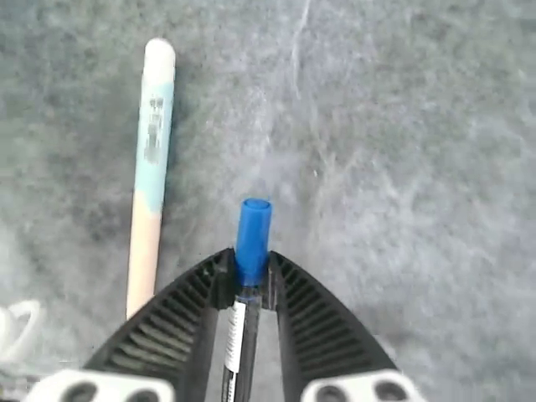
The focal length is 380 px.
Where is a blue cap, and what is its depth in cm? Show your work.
Location: (252, 230)
Endpoints: (247, 285), (257, 199)
Span in the image = √((257 − 247)² + (285 − 199)²) = 87 px
Physical span ≈ 2.9 cm
Depth = focal length × physical span / span in the image = 380 × 2.9 / 87 = 12.7 cm
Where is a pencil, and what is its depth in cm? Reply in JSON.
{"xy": [152, 160], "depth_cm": 15.7}
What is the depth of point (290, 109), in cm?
16.2
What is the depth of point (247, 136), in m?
0.166
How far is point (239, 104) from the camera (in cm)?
16.3
